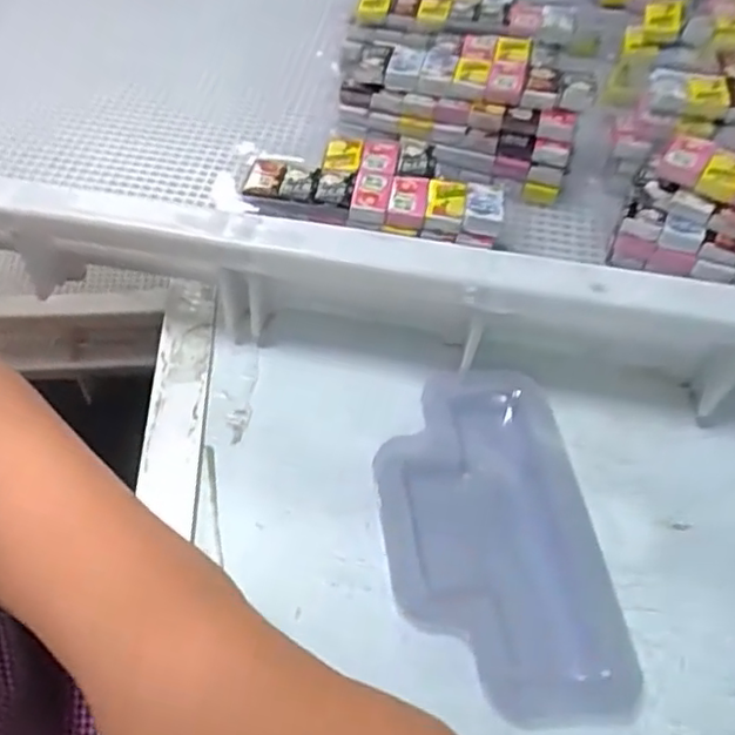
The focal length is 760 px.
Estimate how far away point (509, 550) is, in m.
0.28
